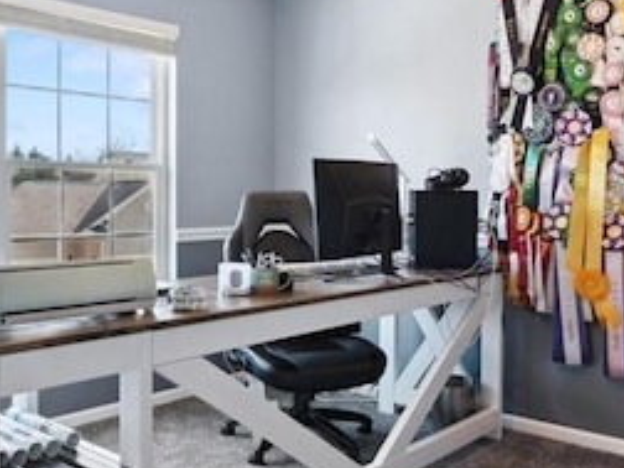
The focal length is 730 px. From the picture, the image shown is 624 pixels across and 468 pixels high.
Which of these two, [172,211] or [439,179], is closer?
[439,179]

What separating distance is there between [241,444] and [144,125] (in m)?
1.76

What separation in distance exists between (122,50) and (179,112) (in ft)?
1.52

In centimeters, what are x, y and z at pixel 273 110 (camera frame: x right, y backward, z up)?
(-25, -456, 79)

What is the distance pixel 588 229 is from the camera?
3.26 meters

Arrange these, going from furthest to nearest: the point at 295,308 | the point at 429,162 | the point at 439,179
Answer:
the point at 429,162 → the point at 439,179 → the point at 295,308

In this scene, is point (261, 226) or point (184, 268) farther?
point (184, 268)

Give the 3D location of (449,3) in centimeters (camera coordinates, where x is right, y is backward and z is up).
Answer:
(70, -376, 120)

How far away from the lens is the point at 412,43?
392cm

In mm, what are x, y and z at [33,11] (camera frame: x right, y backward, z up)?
(-1284, -3242, 1027)

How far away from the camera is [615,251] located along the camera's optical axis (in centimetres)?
322

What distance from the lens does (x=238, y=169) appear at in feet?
14.3

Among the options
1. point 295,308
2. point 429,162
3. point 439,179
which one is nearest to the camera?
point 295,308

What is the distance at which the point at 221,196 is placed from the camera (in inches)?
168

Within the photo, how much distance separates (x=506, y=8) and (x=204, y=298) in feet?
7.33

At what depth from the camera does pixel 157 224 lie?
3974 millimetres

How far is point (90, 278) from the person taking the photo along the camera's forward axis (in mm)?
1834

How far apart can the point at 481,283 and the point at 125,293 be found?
6.03 feet

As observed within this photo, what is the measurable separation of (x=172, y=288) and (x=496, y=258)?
180 cm

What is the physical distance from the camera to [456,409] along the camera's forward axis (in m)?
3.40

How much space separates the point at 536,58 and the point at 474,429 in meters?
1.72

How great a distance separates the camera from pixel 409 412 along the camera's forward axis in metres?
2.86

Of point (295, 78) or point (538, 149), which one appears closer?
point (538, 149)
